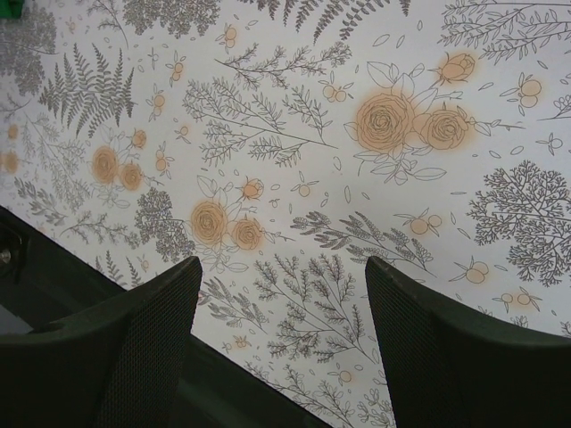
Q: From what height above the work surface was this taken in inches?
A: Approx. 10.1 in.
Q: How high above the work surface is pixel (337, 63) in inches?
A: Approx. 0.0 in.
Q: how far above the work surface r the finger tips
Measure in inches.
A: Approx. 4.9 in.
